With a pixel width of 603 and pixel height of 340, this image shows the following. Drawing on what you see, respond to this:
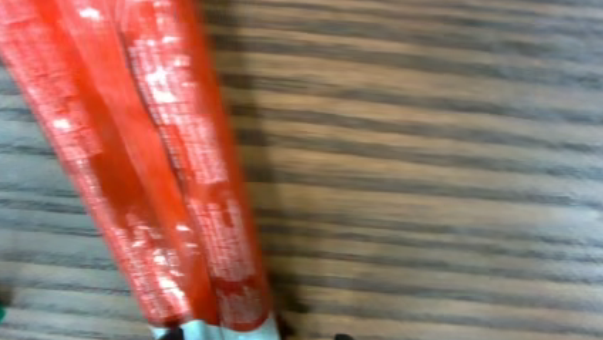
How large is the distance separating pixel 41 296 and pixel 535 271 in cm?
10.7

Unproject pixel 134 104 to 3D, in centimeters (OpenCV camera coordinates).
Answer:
(-2.6, -1.0, 7.0)

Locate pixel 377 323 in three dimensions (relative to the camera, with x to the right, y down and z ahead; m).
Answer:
(0.017, 0.035, 0.105)

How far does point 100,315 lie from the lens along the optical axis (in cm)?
10.3

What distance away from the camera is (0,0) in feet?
0.197

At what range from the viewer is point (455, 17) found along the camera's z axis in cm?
6.8

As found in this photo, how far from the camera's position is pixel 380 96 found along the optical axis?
0.074 metres

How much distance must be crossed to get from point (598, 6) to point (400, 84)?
28 millimetres

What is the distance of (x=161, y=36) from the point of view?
6.3 centimetres

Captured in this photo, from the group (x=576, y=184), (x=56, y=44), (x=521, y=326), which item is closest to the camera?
(x=56, y=44)

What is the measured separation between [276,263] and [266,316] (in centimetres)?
1.1

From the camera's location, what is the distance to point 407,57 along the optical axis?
71 millimetres

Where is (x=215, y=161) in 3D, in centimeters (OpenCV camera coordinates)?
(-1.4, -0.1, 7.5)

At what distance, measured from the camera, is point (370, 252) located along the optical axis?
0.304ft

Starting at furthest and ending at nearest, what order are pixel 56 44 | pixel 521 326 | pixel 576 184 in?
1. pixel 521 326
2. pixel 576 184
3. pixel 56 44

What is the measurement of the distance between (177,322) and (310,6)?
0.067m

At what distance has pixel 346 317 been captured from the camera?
10.4 cm

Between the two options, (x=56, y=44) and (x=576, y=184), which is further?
(x=576, y=184)

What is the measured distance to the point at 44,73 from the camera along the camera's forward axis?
0.066 m

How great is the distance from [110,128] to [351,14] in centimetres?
4.1

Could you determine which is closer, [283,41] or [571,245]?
[283,41]

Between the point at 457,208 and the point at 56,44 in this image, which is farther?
the point at 457,208

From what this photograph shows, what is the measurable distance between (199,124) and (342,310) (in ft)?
0.182
